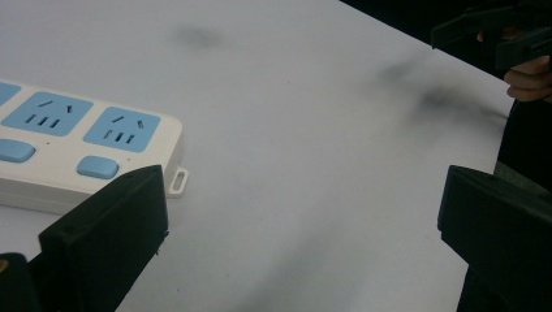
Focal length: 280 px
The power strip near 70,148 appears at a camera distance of 15.1 cm.
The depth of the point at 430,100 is 36.8 cm.
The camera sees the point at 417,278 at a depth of 18.2 cm.
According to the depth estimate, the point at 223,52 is 32.0 cm from the camera.
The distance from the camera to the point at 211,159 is 20.9 cm.
